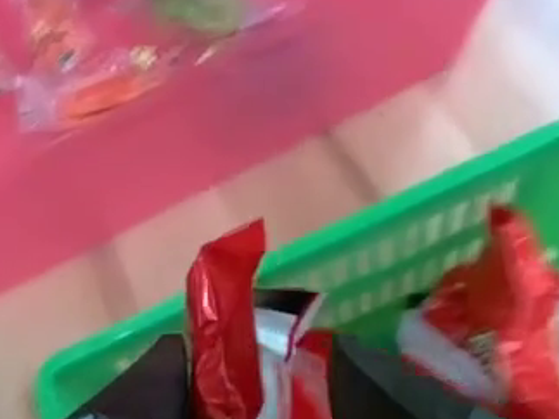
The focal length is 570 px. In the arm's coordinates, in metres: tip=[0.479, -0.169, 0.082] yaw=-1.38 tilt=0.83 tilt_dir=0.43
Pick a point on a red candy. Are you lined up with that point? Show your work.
Red candy: pixel (225, 335)
Going straight down, the gripper lands at: (273, 364)
Error right in the image ≈ -0.007 m
Error up in the image ≈ 0.002 m
Image right, in the arm's axes = (cos(yaw), sin(yaw)) = (cos(-1.38), sin(-1.38)) = (0.190, -0.982)
Image up, in the arm's axes = (-sin(yaw), cos(yaw)) = (0.982, 0.190)
Move = error right · image right + error up · image up = -0.007 · (0.190, -0.982) + 0.002 · (0.982, 0.190) = (0.001, 0.007) m
Target = tip + move = (0.479, -0.169) + (0.001, 0.007) = (0.480, -0.162) m
Length of the move = √(0.001² + 0.007²) = 0.007 m
Lined up (within 0.02 m)? 0.007 < 0.02, so yes
